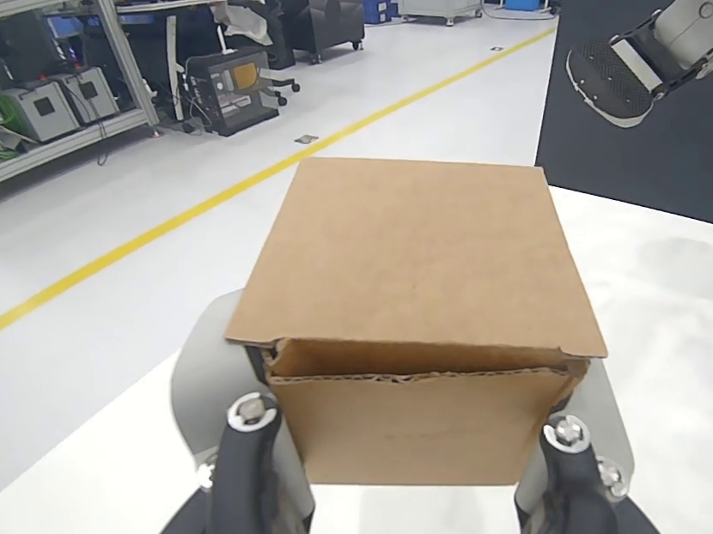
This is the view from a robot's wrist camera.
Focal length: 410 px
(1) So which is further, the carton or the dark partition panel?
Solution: The dark partition panel.
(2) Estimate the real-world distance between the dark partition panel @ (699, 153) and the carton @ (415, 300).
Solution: About 1157 millimetres.
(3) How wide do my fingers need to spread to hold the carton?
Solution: About 85 millimetres.
